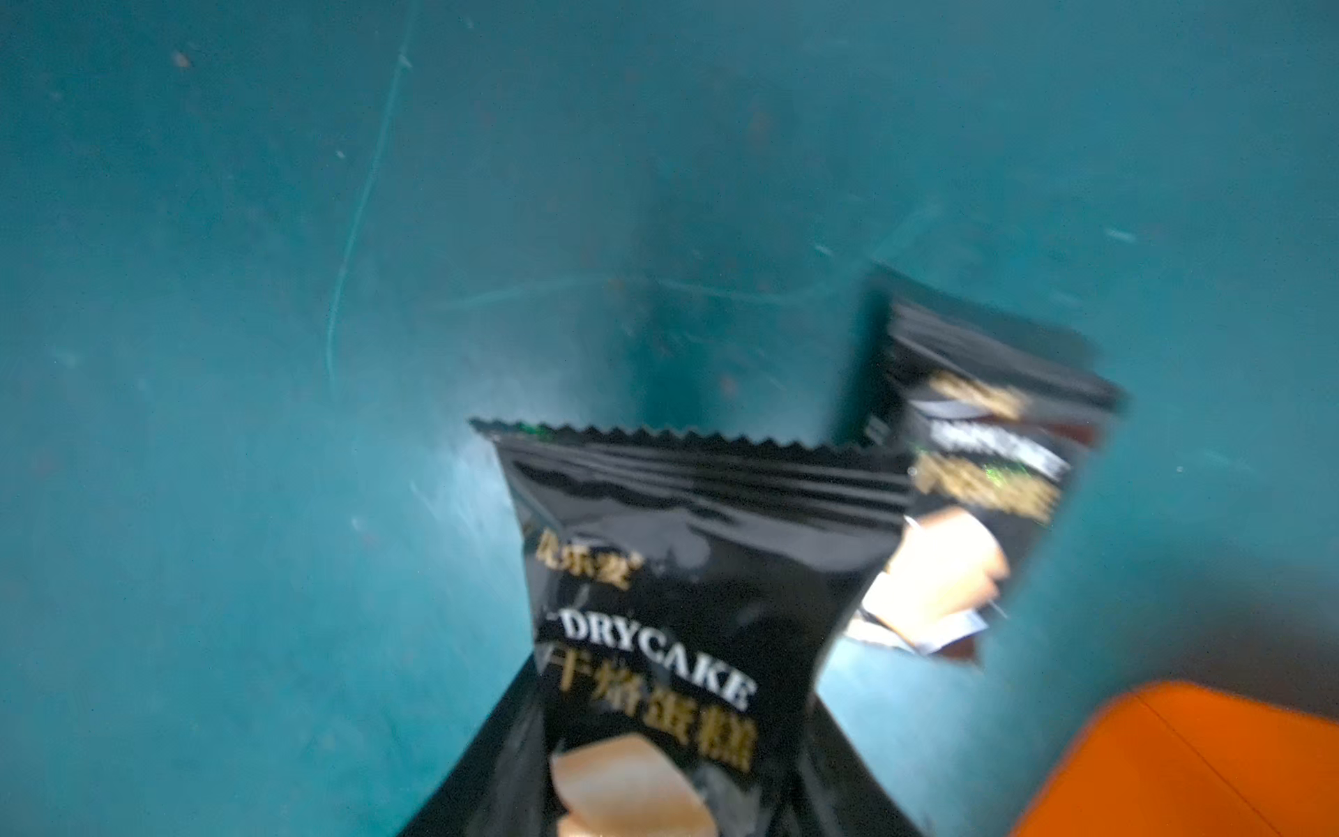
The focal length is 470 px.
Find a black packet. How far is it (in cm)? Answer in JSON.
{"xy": [997, 416], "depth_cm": 9.2}
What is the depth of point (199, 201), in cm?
9.8
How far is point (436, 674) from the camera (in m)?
0.14
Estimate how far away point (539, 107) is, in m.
0.09
